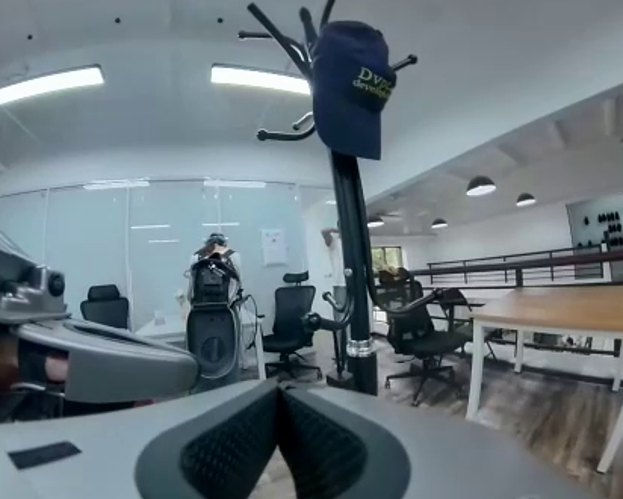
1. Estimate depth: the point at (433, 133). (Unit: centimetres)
248.2 centimetres
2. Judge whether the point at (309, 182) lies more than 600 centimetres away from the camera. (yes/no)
no
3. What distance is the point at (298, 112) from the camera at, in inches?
103.9 inches
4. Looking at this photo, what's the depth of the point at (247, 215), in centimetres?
290.0 centimetres
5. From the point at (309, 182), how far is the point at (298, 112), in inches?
40.3 inches
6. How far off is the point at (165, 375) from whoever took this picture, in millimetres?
100 millimetres
